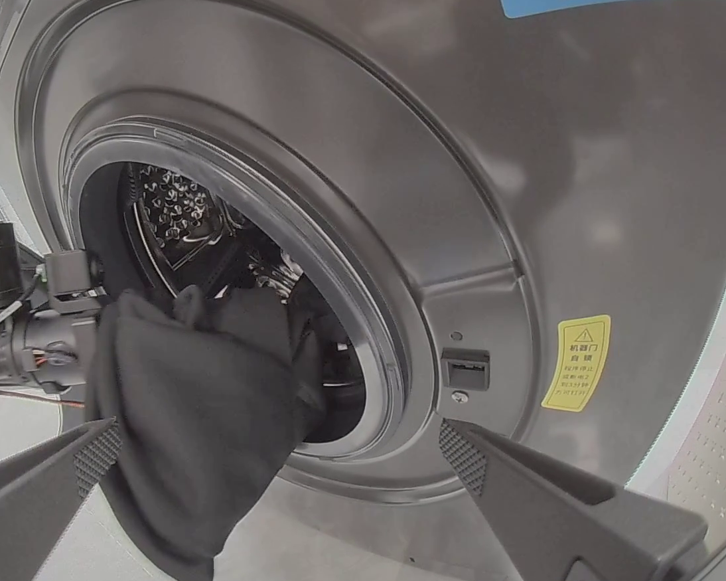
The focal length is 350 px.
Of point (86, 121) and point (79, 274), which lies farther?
point (79, 274)

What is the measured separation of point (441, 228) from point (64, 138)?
0.815ft

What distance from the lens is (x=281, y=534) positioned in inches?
20.31

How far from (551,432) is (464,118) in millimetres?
148

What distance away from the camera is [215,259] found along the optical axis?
519 millimetres

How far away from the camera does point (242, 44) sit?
0.312 feet

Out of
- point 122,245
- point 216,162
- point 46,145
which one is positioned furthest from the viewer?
point 122,245

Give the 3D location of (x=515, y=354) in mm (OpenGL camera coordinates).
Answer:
(63, -27, -142)

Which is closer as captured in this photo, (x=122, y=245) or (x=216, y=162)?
(x=216, y=162)

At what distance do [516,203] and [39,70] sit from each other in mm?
267

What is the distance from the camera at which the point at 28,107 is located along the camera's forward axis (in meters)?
0.15

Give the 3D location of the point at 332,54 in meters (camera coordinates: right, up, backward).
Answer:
(-0.006, 0.071, -0.090)

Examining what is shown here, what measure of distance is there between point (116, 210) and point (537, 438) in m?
0.36

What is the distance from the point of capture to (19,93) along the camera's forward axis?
0.461 ft

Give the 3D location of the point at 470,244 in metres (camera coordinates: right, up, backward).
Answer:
(0.037, 0.015, -0.120)

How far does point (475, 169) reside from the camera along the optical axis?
0.331 feet

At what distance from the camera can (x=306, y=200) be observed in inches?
5.36

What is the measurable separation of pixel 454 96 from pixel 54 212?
1.157ft

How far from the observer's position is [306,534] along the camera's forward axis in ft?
1.68

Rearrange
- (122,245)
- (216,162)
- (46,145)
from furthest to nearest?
(122,245), (46,145), (216,162)

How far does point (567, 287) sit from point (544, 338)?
25mm

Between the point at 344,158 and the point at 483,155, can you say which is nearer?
the point at 483,155

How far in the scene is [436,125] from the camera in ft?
0.31
